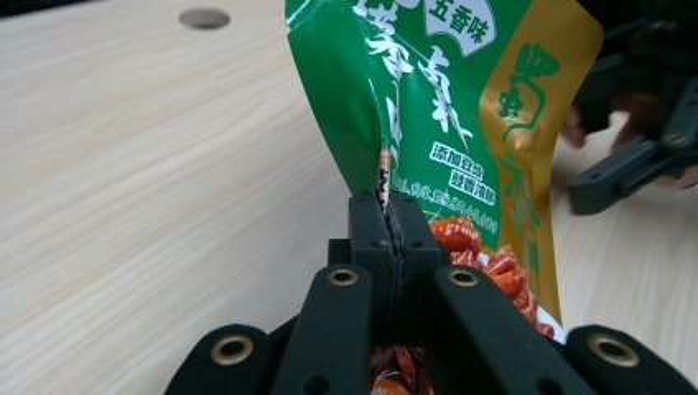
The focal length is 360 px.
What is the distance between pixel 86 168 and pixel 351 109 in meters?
0.198

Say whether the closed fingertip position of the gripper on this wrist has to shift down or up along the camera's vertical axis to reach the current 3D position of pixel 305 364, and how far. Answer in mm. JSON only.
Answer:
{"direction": "down", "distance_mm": 16}

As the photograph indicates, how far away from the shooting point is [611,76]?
201 millimetres

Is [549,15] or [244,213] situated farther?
[244,213]

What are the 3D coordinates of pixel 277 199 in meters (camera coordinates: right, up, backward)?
(-0.046, -0.001, -0.230)

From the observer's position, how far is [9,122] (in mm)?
240

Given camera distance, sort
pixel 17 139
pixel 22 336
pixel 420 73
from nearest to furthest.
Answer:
1. pixel 420 73
2. pixel 22 336
3. pixel 17 139

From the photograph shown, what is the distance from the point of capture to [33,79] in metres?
0.269

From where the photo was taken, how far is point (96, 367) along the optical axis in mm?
157

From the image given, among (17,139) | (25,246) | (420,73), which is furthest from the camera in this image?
(17,139)

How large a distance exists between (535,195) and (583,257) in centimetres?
9.0

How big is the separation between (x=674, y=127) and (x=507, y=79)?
3.41 inches

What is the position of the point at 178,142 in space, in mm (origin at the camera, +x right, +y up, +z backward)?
(-120, 39, -250)

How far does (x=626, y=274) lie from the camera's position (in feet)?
0.763

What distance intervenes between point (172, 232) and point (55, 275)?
57 millimetres

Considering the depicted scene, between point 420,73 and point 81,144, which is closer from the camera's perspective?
point 420,73

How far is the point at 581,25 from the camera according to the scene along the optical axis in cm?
15.8

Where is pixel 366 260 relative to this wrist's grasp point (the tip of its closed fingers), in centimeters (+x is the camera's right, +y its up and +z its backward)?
(-0.6, -0.7, 3.4)

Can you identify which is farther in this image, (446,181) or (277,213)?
(277,213)

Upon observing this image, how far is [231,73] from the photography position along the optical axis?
311mm

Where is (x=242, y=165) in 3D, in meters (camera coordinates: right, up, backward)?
(-0.073, 0.022, -0.244)

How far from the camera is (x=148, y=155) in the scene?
0.781ft

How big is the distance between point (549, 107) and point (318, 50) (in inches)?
4.80

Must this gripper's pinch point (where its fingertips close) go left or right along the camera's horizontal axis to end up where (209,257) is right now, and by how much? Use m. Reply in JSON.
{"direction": "left", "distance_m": 0.087}

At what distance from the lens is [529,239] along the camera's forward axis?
176 mm

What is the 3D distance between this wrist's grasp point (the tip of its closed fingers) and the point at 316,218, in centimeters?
11.6

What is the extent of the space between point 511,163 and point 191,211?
0.180 metres
